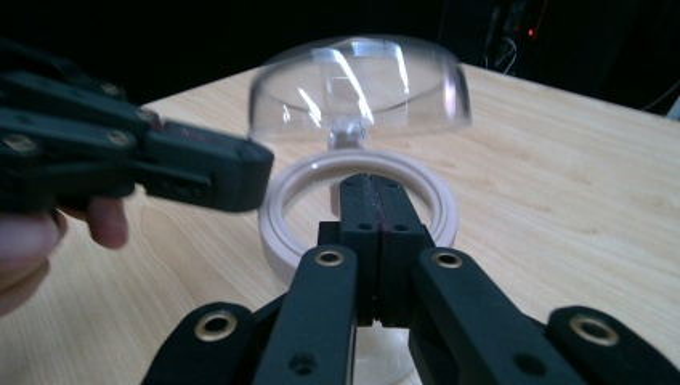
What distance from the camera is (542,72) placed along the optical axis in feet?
4.957

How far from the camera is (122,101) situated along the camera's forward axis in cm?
13.2

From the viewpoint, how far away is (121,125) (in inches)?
4.67

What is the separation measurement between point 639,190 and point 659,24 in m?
1.352

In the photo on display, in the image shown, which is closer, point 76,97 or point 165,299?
point 76,97

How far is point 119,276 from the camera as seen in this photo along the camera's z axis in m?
0.227

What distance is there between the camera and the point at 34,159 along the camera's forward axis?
0.087 metres

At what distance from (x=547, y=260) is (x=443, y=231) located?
6.37 inches

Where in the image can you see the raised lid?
(361,79)

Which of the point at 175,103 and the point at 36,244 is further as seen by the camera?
the point at 175,103

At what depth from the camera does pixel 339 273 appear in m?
0.068

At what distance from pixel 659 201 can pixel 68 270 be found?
43.7 cm

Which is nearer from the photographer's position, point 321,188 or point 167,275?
point 321,188

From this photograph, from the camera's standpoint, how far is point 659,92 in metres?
1.316

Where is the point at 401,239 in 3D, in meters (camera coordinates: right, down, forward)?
(0.014, 0.011, 0.078)

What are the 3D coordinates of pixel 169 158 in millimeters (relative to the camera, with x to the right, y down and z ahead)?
(-53, -11, 109)

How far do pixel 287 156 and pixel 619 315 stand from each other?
0.884 feet

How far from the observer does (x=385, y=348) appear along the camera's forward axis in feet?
0.611
